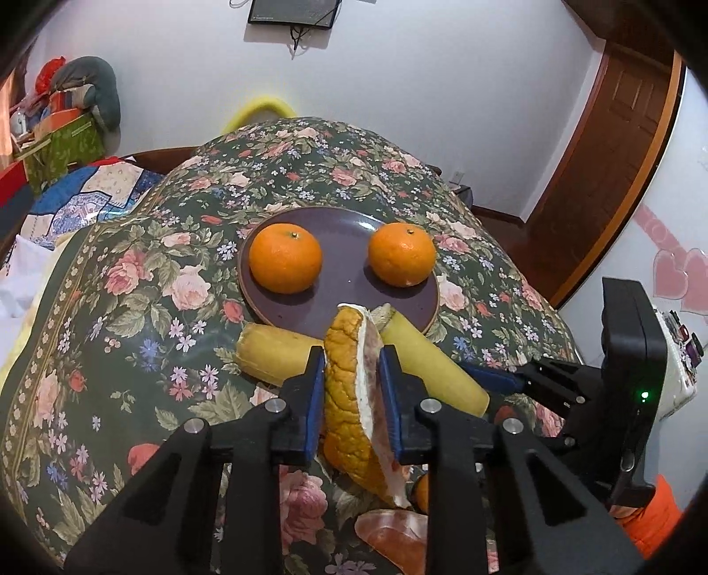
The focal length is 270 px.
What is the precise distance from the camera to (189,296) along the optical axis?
0.20 metres

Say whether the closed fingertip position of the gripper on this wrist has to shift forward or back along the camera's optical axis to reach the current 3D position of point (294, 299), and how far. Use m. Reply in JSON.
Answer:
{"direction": "forward", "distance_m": 0.099}

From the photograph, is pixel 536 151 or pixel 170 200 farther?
pixel 536 151

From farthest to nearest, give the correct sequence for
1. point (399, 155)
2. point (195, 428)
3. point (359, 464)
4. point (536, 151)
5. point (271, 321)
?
point (536, 151) → point (399, 155) → point (271, 321) → point (359, 464) → point (195, 428)

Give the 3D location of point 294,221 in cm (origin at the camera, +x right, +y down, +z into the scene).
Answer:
(-6.7, -7.0, 29.0)

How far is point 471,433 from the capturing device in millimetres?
62

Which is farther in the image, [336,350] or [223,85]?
[223,85]

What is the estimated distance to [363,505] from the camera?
4.83 inches

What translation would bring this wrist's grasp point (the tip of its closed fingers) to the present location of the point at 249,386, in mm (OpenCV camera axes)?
(-71, 34, 34)

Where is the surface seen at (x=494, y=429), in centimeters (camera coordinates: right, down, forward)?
(4.0, 4.1, 6.2)

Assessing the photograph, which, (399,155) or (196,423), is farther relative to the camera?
(399,155)

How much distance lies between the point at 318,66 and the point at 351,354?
1.44m

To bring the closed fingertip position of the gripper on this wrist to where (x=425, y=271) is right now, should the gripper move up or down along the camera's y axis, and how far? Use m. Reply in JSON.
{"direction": "up", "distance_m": 0.048}

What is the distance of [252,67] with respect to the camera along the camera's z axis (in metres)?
0.94

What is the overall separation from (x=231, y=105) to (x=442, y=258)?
53.41 inches

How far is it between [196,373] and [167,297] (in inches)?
2.88

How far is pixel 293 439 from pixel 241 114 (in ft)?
4.86

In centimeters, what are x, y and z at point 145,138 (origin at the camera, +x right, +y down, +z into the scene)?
(-115.5, -80.9, 100.1)

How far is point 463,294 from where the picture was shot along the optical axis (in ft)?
0.96

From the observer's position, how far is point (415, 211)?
43.8cm

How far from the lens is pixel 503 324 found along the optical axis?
27.6 centimetres

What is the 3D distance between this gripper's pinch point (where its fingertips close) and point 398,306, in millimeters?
134

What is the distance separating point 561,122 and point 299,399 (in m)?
2.45

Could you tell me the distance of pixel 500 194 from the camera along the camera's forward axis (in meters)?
1.86

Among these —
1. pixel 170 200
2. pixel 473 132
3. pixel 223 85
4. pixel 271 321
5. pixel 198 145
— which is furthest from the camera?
pixel 473 132

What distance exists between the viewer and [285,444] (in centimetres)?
6.3

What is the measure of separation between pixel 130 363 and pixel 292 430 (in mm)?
155
